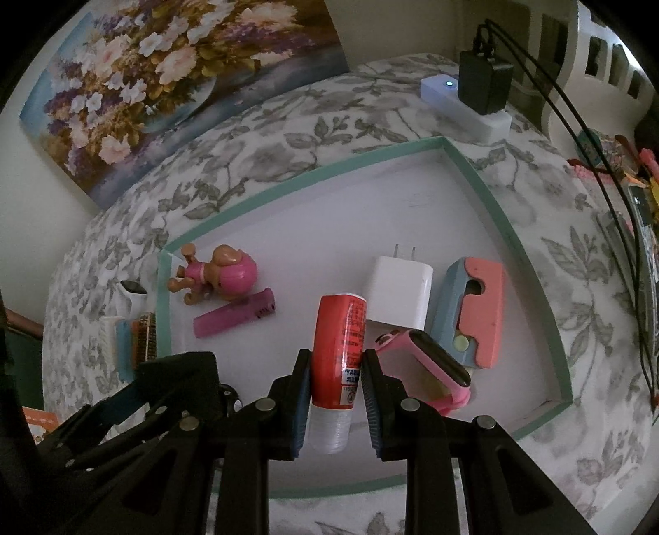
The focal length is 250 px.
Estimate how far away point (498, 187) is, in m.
0.180
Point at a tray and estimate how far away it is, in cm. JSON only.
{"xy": [316, 231], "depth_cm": 20.3}
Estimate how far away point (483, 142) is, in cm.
19.8
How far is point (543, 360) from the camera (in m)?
0.127
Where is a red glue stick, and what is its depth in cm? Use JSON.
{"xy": [342, 315], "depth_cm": 10.9}
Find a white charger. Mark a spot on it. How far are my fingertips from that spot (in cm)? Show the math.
Where the fingertips would meet: at (336, 359), depth ≈ 12.9 cm
White charger: at (396, 294), depth ≈ 14.5 cm
Forward = object depth - fingertip depth = 14.5 - 12.9 = 1.6 cm
Right of the fingertips ≈ 3.6 cm
Down from the fingertips ≈ -3.4 cm
Straight-line distance = sqrt(forward^2 + right^2 + down^2) = sqrt(1.6^2 + 3.6^2 + (-3.4)^2) = 5.2 cm
